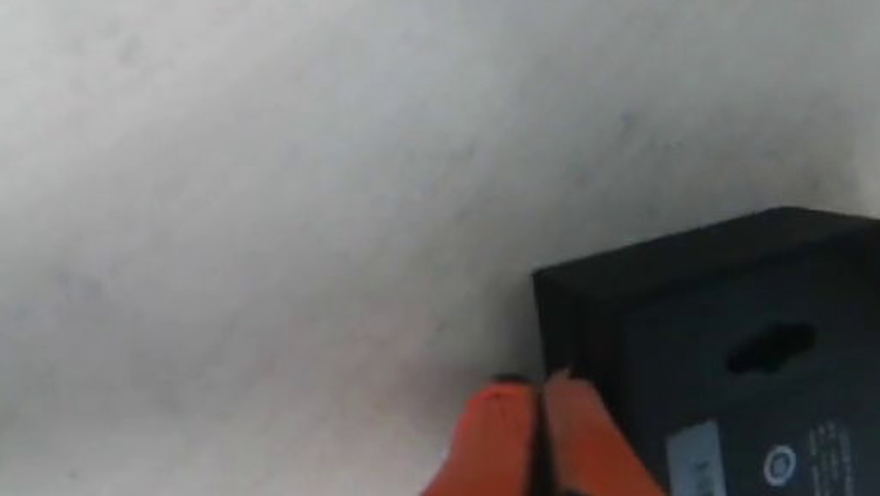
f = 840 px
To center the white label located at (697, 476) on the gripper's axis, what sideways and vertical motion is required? 2.1 centimetres right, then 0.3 centimetres down
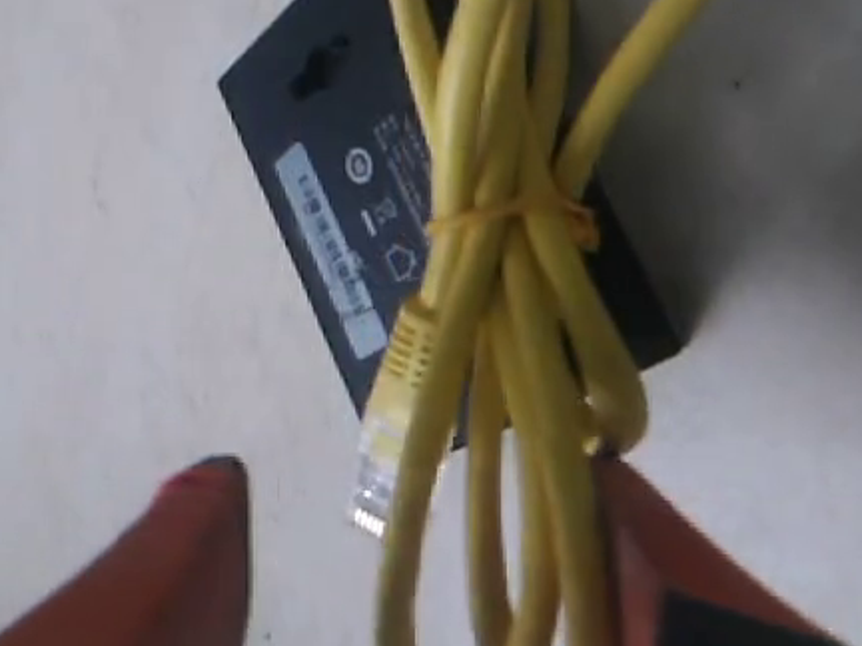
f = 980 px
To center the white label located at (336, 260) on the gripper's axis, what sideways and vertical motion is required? 1.3 centimetres left, then 1.2 centimetres up
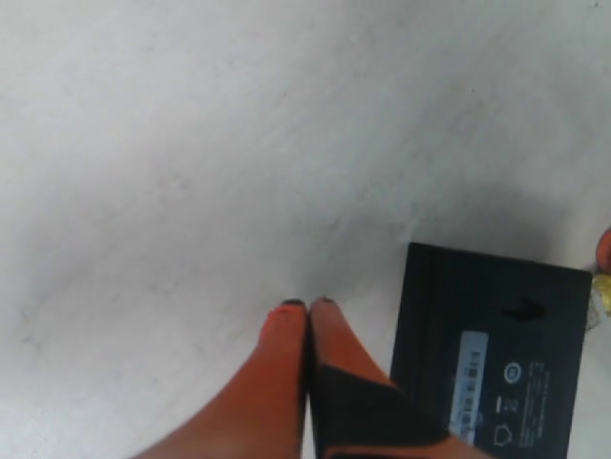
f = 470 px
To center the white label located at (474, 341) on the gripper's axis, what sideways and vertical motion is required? 4.5 centimetres right, then 0.8 centimetres down
